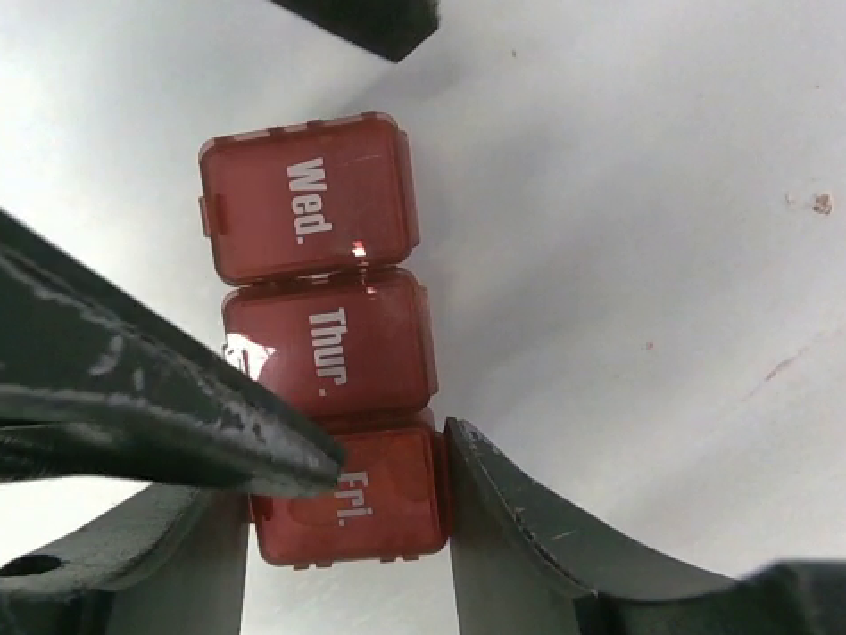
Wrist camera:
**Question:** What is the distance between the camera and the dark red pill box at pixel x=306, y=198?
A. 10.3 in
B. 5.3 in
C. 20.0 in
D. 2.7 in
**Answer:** B

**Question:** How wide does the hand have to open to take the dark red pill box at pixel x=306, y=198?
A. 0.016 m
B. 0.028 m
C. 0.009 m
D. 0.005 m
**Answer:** B

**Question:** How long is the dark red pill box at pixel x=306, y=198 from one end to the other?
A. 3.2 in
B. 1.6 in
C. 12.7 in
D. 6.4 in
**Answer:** B

